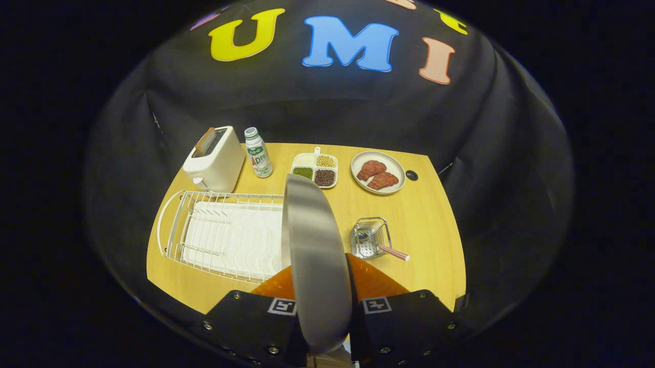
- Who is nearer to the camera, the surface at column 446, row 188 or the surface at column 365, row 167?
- The surface at column 365, row 167.
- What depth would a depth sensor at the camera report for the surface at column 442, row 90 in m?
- 0.430 m.
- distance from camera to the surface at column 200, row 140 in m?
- 0.351 m.
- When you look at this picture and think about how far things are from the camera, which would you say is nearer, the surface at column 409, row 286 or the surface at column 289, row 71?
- The surface at column 409, row 286.
